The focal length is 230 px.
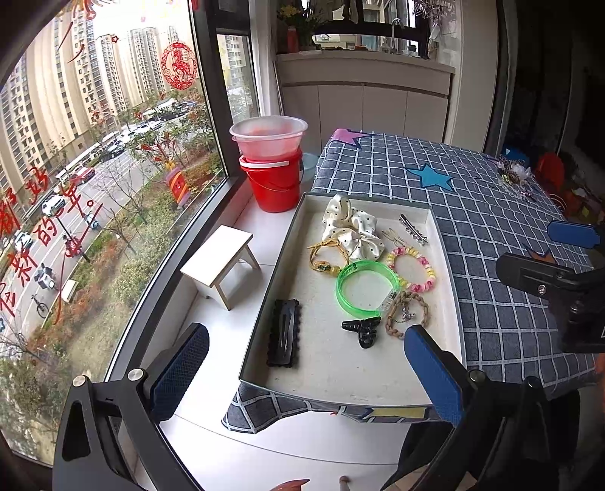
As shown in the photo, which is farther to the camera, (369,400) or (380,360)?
(380,360)

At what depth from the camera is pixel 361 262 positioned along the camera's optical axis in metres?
0.28

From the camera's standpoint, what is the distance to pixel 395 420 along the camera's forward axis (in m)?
0.18

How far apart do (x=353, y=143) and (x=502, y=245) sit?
0.47 m

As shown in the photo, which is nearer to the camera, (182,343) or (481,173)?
(182,343)

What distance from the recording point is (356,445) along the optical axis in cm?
54.2

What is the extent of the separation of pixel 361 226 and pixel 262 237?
946 mm

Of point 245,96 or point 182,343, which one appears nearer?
point 182,343

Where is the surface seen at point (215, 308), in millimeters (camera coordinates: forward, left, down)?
(915, 379, 212)

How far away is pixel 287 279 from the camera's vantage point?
0.940ft

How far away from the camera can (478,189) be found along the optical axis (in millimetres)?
427

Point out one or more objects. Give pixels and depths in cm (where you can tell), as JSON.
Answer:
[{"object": "pink-yellow bead bracelet", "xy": [412, 268]}, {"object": "green bangle", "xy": [365, 287]}, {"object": "black snap clip", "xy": [283, 332], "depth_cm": 23.4}, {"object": "shallow grey tray", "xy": [340, 374], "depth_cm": 20.8}, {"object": "braided brown bracelet", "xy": [406, 313]}, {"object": "small wooden stool", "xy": [223, 260], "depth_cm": 83.1}]

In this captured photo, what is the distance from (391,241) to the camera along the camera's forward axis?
32.1 cm

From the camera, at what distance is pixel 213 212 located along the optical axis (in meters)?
1.07

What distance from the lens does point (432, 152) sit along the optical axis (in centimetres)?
56.3

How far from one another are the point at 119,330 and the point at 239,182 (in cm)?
101.5

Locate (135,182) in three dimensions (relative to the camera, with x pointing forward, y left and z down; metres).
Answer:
(0.639, 0.607, -0.273)

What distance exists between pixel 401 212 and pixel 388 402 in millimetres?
278
